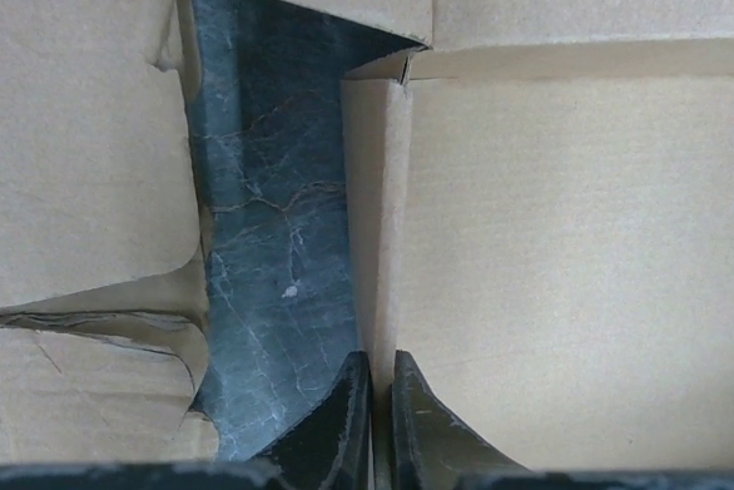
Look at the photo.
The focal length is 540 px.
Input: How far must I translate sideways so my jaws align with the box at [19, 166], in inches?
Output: Best guess: 3.2 inches to the left.
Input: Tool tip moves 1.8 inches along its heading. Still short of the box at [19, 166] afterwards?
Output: No.
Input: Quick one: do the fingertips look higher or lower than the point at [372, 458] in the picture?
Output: The fingertips are higher in the picture.
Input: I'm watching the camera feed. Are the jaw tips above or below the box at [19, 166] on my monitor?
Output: The jaw tips appear below the box at [19, 166] in the photo.
